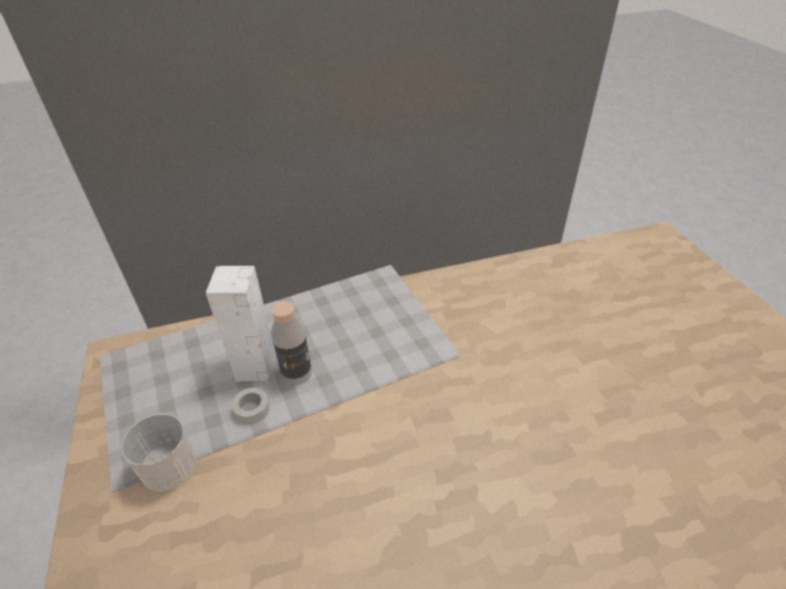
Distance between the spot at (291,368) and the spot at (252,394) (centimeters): 6.7
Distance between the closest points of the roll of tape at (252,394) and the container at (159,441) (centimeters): 6.8
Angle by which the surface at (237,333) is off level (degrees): 90
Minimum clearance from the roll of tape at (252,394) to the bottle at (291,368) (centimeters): 3.8
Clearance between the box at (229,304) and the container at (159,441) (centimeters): 11.6
